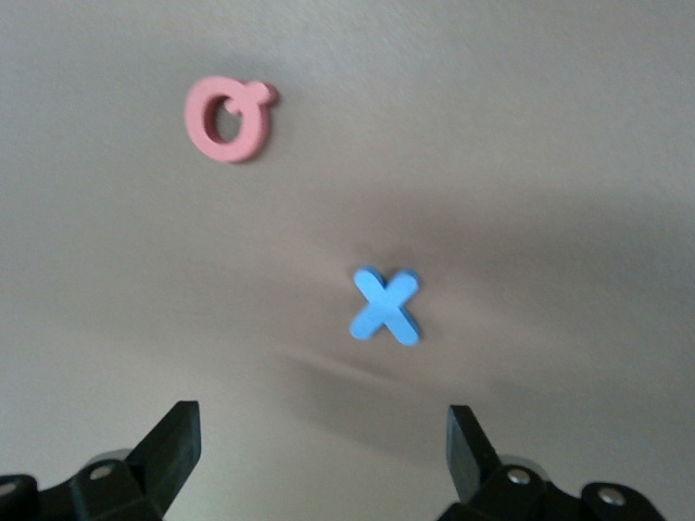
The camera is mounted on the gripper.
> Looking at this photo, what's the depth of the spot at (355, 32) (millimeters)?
The spot at (355, 32) sits about 151 millimeters away.
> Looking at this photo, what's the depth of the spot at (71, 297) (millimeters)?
The spot at (71, 297) sits about 221 millimeters away.
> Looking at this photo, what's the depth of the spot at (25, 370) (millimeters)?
The spot at (25, 370) sits about 247 millimeters away.
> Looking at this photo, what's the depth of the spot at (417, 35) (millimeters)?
The spot at (417, 35) sits about 146 millimeters away.
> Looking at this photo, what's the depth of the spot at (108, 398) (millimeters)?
The spot at (108, 398) sits about 239 millimeters away.
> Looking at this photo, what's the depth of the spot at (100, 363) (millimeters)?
The spot at (100, 363) sits about 231 millimeters away.
